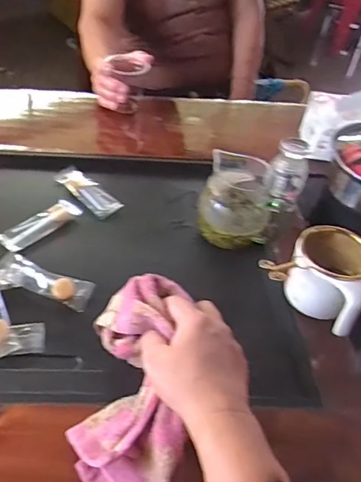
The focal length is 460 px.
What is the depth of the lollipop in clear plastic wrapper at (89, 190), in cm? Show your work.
Edges: (62, 170), (113, 214)
True span ≈ 9.4 cm
Span in the image = √((113 − 62)² + (214 − 170)²) = 67 px
Depth = focal length × true span ÷ span in the image = 460 × 9.4 ÷ 67 = 64.5 cm
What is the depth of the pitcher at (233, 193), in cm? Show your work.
Edges: (230, 152), (230, 249)
True span ≈ 12.4 cm
Span in the image = 249 − 152 = 97 px
Depth = focal length × true span ÷ span in the image = 460 × 12.4 ÷ 97 = 58.8 cm
